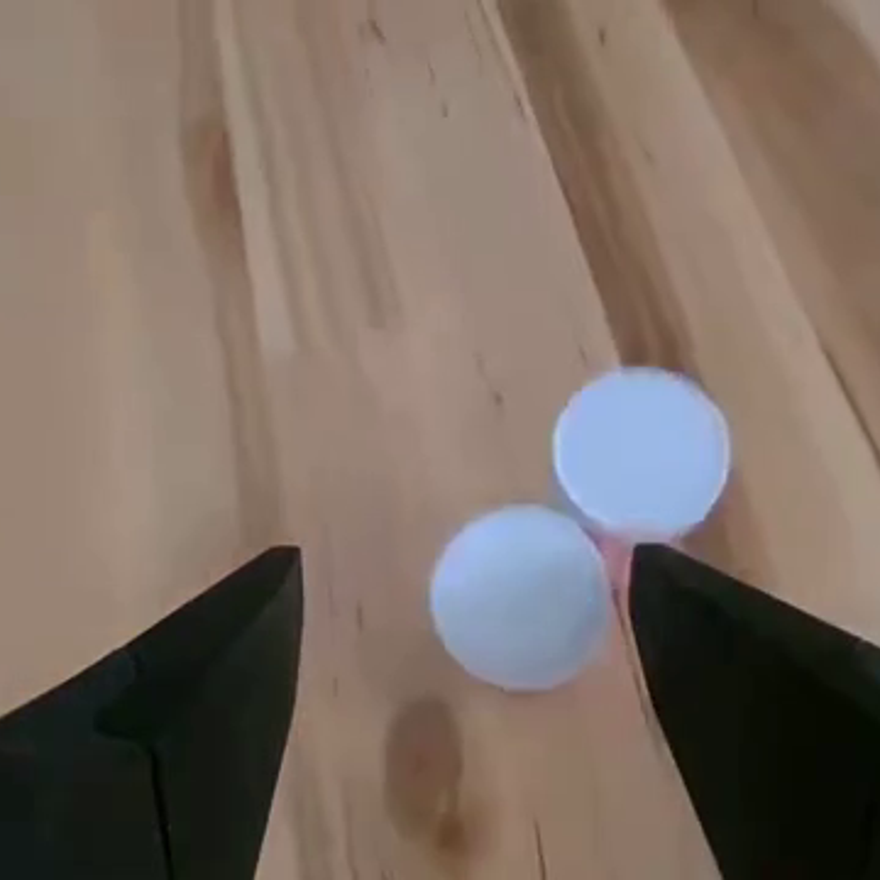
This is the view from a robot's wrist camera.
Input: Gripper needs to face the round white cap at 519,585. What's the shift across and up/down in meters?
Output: right 0.006 metres, down 0.005 metres
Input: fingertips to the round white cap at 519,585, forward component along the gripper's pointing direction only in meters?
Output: 0.005 metres
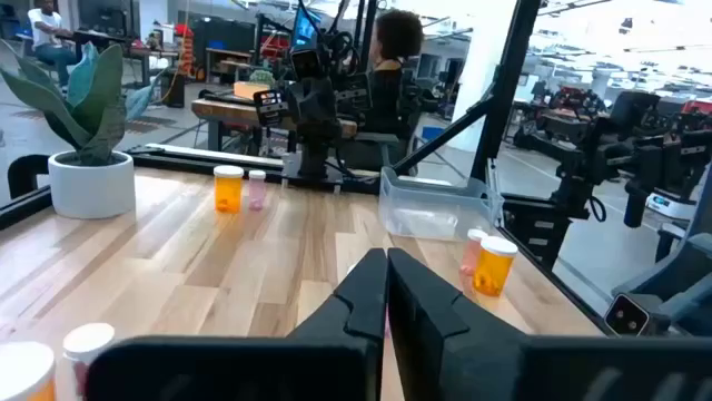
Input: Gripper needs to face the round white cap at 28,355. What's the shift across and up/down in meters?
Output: left 0.205 metres, down 0.101 metres
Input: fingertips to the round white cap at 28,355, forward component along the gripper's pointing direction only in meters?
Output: 0.070 metres
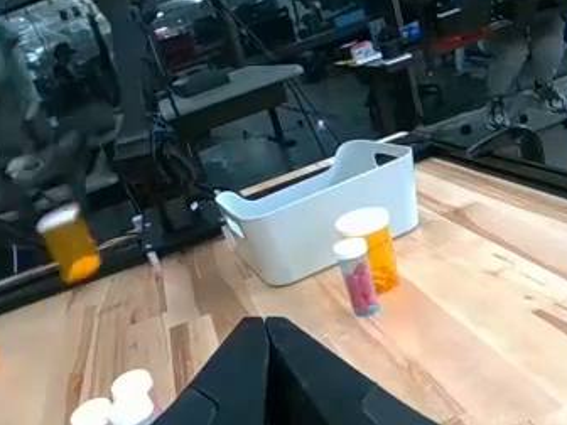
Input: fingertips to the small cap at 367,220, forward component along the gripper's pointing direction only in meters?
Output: 0.362 metres
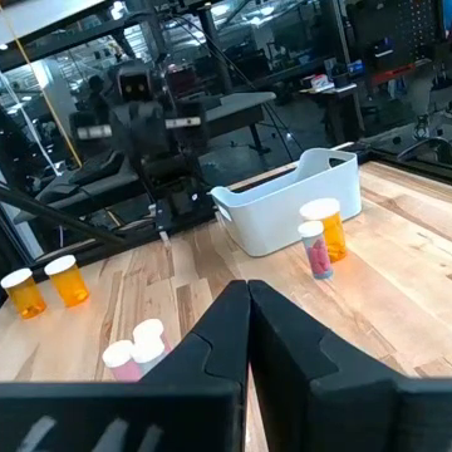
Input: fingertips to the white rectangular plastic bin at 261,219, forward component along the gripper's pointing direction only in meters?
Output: 0.398 metres
